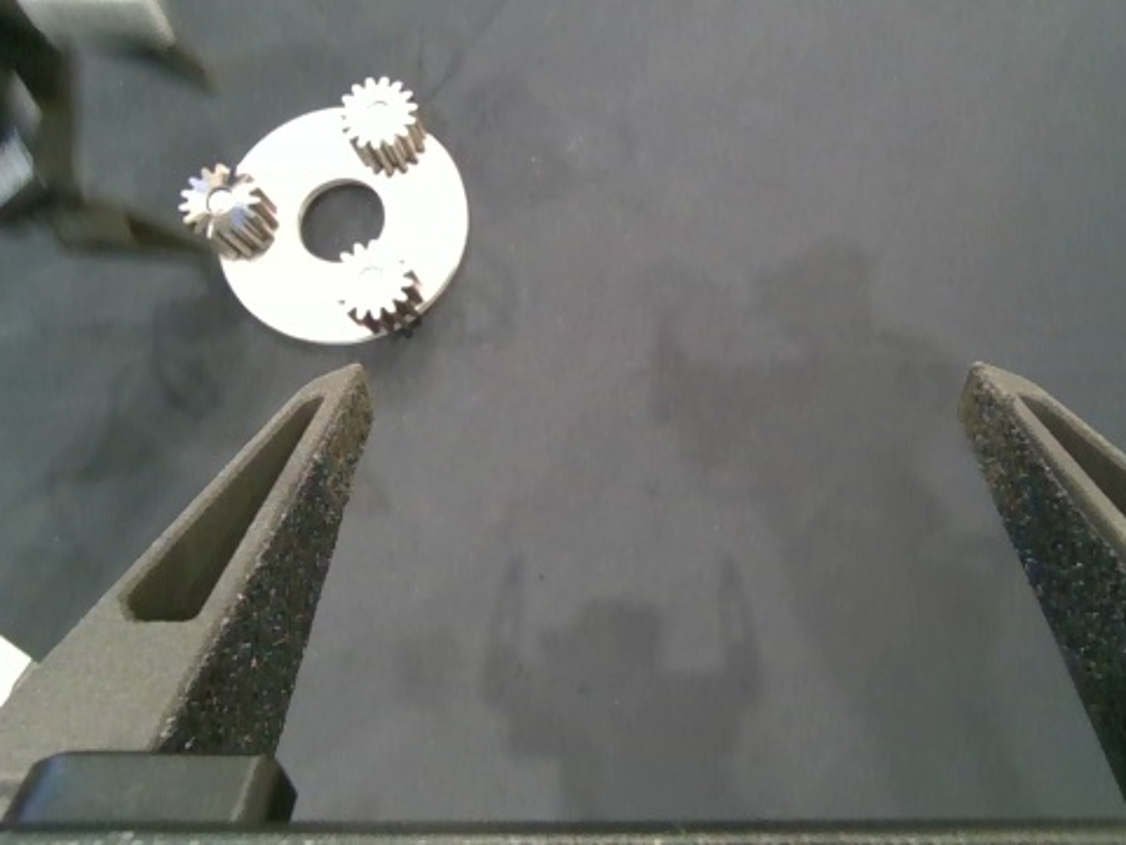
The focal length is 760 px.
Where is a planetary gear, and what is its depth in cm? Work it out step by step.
Location: (383, 296)
Edges: (381, 249), (381, 329)
Span in pixels = 329 - 249 = 80 px
Actual span ~ 4.4 cm
Distance from the camera = focal length * actual span / span in pixels = 760 * 4.4 / 80 = 41.8 cm
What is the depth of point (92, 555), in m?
0.393
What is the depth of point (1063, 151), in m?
0.418
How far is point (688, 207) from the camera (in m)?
0.418
